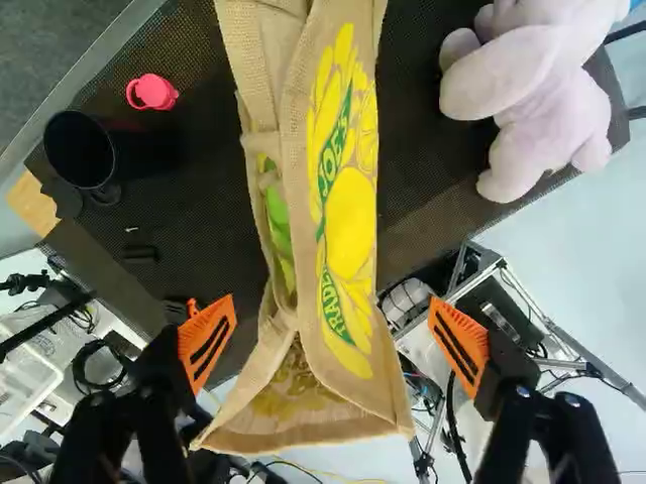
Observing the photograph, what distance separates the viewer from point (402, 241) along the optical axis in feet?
1.61

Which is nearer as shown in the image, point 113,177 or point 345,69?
point 345,69

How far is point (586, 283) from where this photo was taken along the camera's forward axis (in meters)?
1.22

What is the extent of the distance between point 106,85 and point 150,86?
0.293 feet

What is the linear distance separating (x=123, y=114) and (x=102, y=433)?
508 millimetres

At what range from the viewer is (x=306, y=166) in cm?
17.6

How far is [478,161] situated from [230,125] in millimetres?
444

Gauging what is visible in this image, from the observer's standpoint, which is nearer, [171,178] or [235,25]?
[235,25]

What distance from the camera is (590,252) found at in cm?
116.2

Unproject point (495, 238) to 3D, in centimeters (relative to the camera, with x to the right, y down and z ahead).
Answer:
(77.4, -6.4, 113.8)

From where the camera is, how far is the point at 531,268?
1194 millimetres

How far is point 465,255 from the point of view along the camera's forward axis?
2.327 feet

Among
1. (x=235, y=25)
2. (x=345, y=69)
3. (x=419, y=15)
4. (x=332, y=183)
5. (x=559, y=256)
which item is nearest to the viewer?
(x=235, y=25)

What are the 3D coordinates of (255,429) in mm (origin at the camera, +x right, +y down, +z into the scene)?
(-77, 178, 240)

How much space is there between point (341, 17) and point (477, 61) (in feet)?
0.67

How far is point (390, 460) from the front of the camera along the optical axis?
5.547ft

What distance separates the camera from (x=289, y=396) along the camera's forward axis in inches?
10.43

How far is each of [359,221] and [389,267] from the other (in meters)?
0.18

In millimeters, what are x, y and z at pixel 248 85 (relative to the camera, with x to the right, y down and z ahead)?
(-54, -107, 153)

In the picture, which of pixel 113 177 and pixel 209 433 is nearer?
pixel 209 433

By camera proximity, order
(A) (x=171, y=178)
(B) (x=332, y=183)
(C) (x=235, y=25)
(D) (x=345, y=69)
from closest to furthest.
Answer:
(C) (x=235, y=25) < (D) (x=345, y=69) < (B) (x=332, y=183) < (A) (x=171, y=178)

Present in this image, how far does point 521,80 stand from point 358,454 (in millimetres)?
2138

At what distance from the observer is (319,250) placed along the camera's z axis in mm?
225
